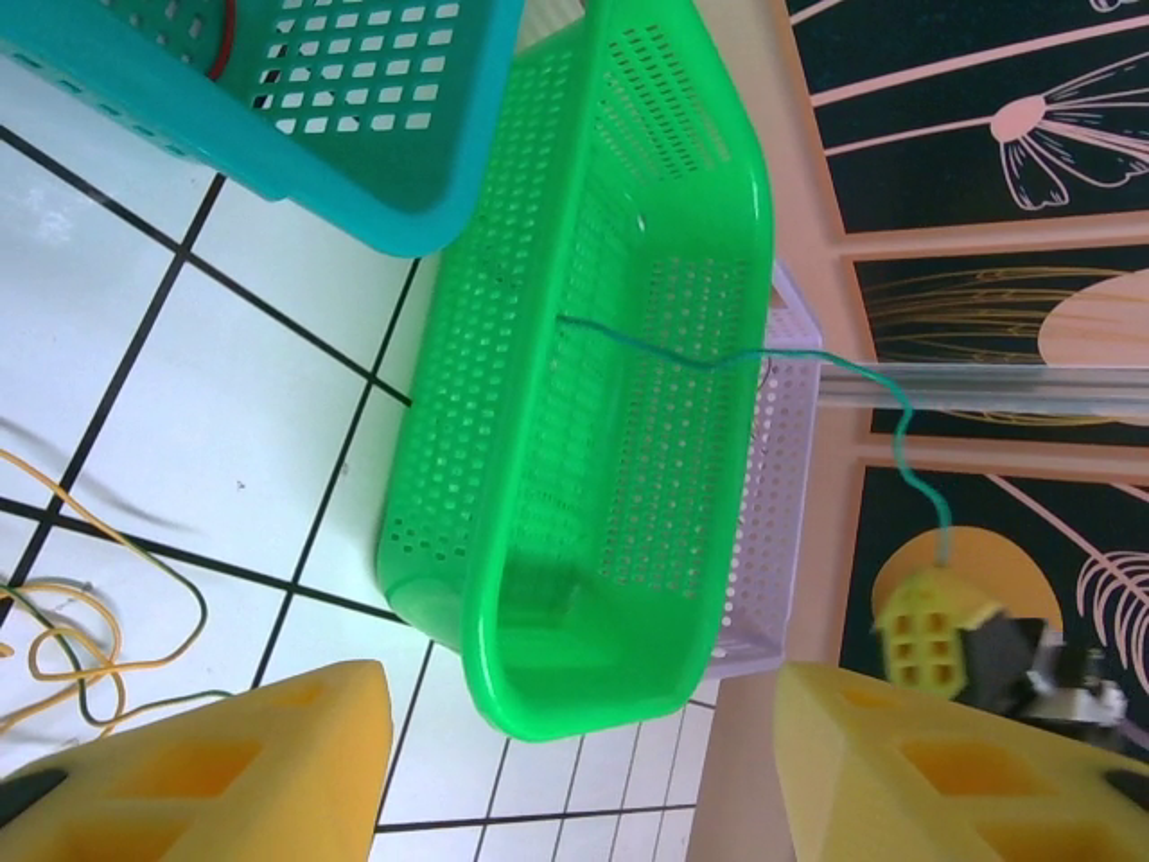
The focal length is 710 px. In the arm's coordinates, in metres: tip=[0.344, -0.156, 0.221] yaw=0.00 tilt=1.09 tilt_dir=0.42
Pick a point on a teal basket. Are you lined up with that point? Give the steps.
Teal basket: at (352, 108)
Going straight down, the gripper lands: left of the image
Gap right in the image ~ 0.097 m
Gap up in the image ~ 0.131 m
Image right, in the arm's axes = (cos(yaw), sin(yaw)) = (cos(0.00), sin(0.00)) = (1.000, 0.000)
Image up, in the arm's axes = (-sin(yaw), cos(yaw)) = (0.000, 1.000)
Move = gap right * image right + gap up * image up = 0.097 * (1.000, 0.000) + 0.131 * (0.000, 1.000) = (0.097, 0.131) m
Target = tip + move = (0.344, -0.156) + (0.097, 0.131) = (0.441, -0.025) m
Distance to move = sqrt(0.097**2 + 0.131**2) = 0.163 m
Lined up (within 0.02 m)? 0.163 >= 0.02, so no
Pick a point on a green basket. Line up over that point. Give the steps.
Green basket: at (561, 516)
Going straight down, the gripper lands: left of the image
Gap right in the image ~ 0.320 m
Gap up in the image ~ -0.053 m
Image right, in the arm's axes = (cos(yaw), sin(yaw)) = (cos(0.00), sin(0.00)) = (1.000, 0.000)
Image up, in the arm's axes = (-sin(yaw), cos(yaw)) = (0.000, 1.000)
Move = gap right * image right + gap up * image up = 0.320 * (1.000, 0.000) + (-0.053) * (0.000, 1.000) = (0.320, -0.053) m
Target = tip + move = (0.344, -0.156) + (0.320, -0.053) = (0.664, -0.209) m
Distance to move = sqrt(0.320**2 + (-0.053)**2) = 0.324 m
Lined up to begin with (within 0.02 m)? 0.324 >= 0.02, so no
